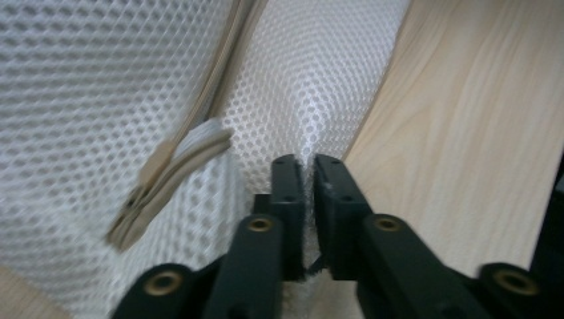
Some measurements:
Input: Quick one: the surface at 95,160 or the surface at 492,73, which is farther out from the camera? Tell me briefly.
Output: The farther one is the surface at 492,73.
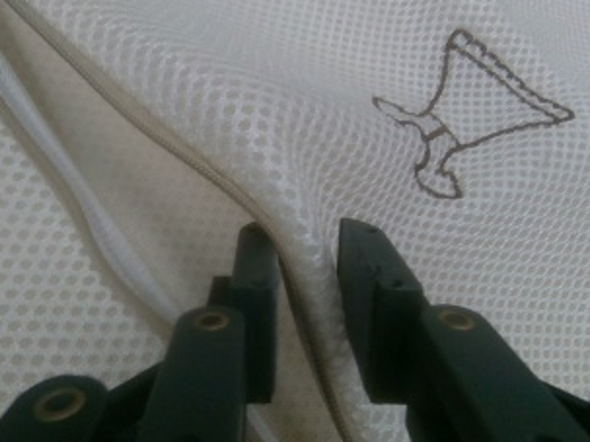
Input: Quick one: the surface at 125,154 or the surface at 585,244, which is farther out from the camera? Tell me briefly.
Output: The farther one is the surface at 585,244.
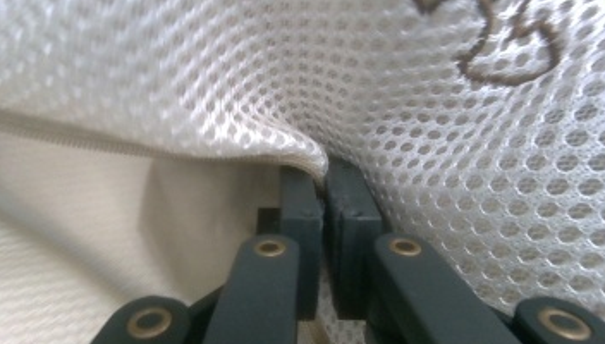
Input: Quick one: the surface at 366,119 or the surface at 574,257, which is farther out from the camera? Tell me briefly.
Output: The farther one is the surface at 366,119.
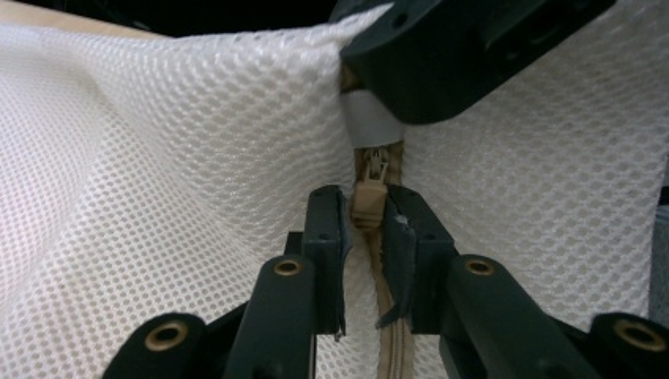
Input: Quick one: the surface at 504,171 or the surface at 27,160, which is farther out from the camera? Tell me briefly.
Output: The farther one is the surface at 27,160.
